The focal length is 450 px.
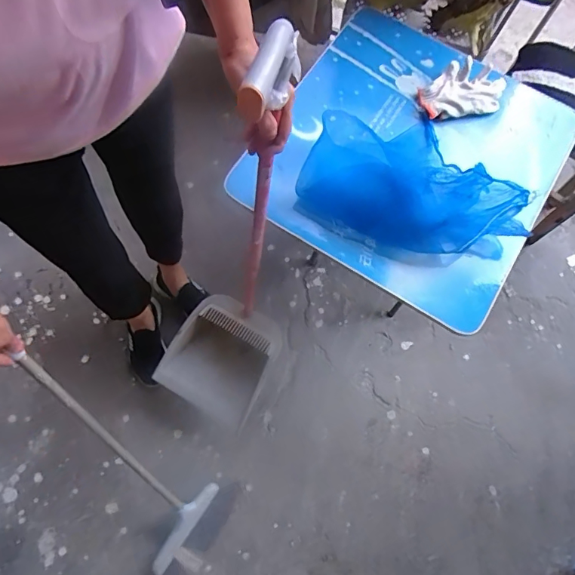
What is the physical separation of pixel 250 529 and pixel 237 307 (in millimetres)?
567

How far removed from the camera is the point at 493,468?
4.031ft

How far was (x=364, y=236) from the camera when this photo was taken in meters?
0.882

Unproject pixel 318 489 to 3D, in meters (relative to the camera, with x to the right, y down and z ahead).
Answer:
(0.081, 0.534, 1.202)

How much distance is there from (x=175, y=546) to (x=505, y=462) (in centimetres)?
88.3

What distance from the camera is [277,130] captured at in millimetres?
573

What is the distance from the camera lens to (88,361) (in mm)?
1259

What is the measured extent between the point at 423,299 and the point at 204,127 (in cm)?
100.2

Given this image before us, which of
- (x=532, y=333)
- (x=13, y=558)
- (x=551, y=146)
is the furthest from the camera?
(x=532, y=333)

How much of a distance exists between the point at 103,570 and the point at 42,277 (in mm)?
791

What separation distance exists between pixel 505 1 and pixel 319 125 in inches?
23.65

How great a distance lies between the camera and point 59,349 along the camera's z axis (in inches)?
49.37

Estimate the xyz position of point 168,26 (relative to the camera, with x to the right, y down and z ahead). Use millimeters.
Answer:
(-159, -350, 609)

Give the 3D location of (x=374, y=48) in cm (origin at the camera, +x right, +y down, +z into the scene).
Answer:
(19.4, -53.1, 101.2)

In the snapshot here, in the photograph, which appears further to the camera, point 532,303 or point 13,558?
point 532,303

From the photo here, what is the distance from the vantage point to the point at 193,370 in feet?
3.850

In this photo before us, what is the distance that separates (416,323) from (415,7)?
33.91 inches

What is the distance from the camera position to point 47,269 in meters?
1.332

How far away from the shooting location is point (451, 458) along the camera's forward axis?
1.237 metres

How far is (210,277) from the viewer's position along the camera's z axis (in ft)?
4.682

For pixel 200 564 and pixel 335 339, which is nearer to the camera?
pixel 200 564

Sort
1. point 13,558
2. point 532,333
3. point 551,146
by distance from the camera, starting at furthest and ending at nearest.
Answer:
point 532,333 → point 13,558 → point 551,146

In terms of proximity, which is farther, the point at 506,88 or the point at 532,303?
the point at 532,303
